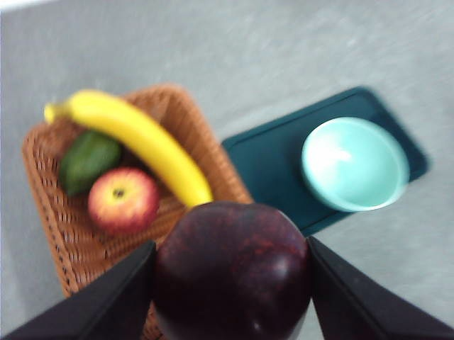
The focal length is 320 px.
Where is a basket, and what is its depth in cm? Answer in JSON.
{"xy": [79, 241], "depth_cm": 33.1}
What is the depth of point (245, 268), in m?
0.092
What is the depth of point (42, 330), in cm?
6.9
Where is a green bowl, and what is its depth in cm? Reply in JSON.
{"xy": [355, 165], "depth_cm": 43.7}
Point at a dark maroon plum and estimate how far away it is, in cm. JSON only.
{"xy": [232, 269], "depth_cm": 9.3}
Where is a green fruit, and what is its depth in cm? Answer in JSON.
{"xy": [87, 159], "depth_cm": 34.4}
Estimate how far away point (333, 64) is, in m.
0.520
